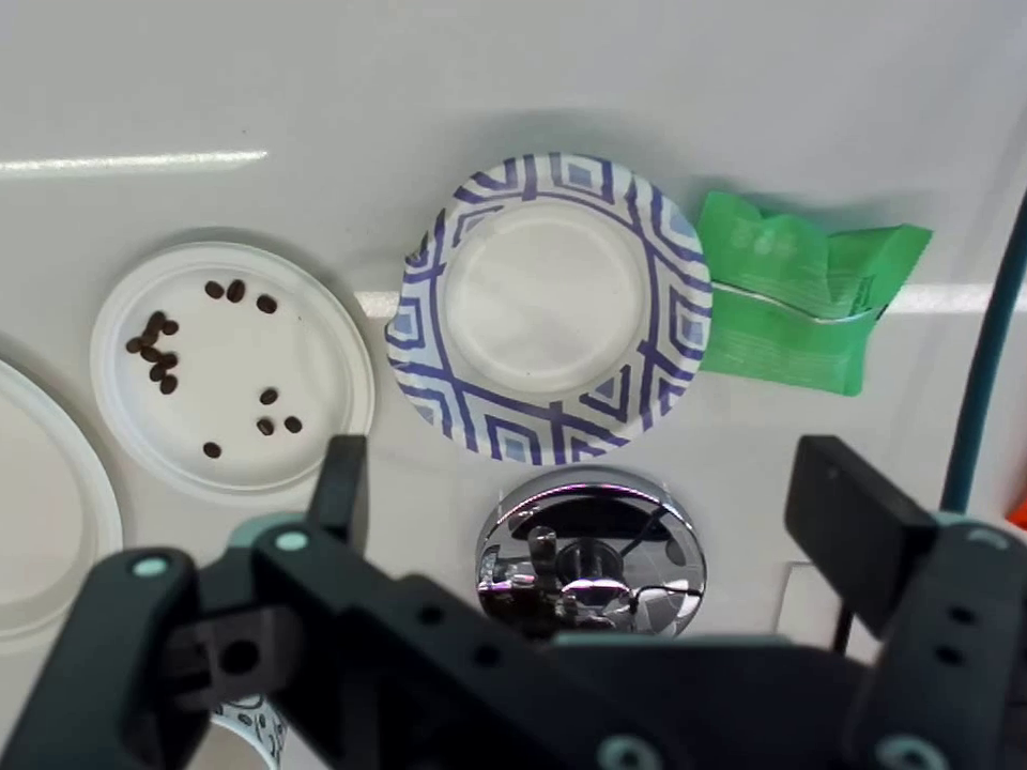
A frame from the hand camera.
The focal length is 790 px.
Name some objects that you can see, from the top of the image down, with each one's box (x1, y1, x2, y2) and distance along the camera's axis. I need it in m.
- white round plate: [386, 153, 711, 465], 0.385 m
- green snack packet: [698, 192, 932, 396], 0.357 m
- white round plate: [91, 243, 374, 511], 0.414 m
- shiny chrome metal object: [476, 467, 706, 638], 0.426 m

